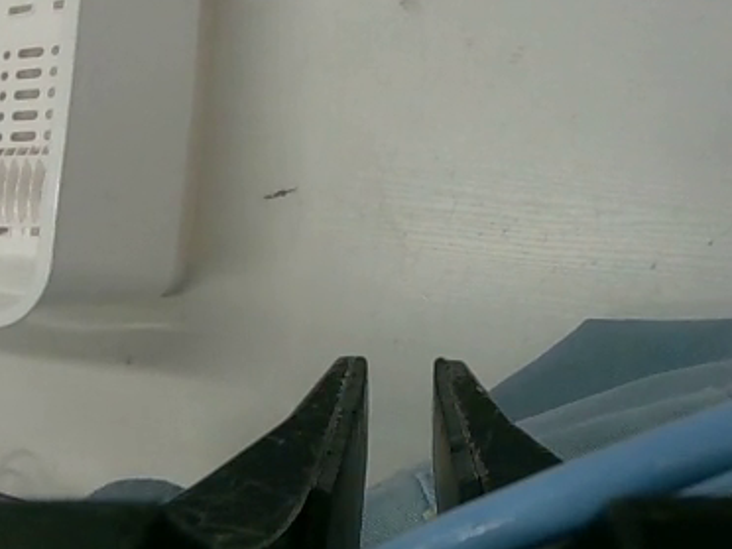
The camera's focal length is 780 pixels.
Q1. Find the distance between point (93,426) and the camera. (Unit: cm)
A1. 65.4 cm.

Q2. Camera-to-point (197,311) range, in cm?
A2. 62.1 cm.

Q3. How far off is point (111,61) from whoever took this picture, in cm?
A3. 50.8 cm.

